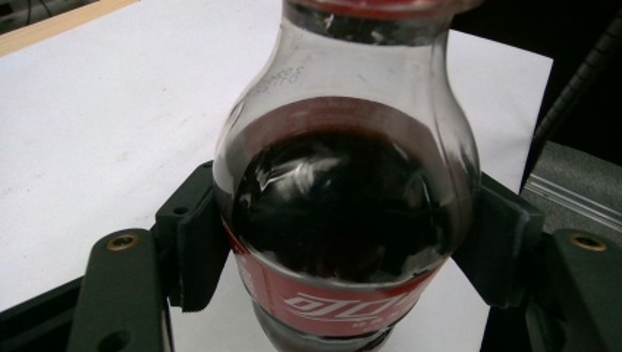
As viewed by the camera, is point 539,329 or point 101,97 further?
point 101,97

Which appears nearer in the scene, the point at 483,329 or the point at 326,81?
the point at 326,81

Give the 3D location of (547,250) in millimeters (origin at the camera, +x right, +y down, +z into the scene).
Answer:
(53, 16, 70)

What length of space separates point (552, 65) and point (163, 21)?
0.475 metres

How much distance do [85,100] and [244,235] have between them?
0.303m

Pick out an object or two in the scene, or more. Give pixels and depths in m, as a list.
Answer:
- cola bottle (345, 220): 0.068 m

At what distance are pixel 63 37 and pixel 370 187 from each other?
0.444 metres

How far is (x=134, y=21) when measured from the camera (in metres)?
0.392

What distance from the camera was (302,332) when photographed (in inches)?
3.63

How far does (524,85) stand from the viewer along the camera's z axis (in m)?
0.342

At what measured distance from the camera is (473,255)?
0.294 ft

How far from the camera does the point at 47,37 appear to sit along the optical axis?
37.5 centimetres

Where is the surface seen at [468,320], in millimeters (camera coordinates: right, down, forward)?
(93, 85, 186)

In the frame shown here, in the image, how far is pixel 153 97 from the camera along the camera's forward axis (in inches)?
11.84

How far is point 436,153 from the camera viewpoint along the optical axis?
6.9 centimetres

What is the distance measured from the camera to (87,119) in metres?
0.278

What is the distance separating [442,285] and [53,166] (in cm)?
29.4

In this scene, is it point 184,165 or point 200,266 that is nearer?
point 200,266
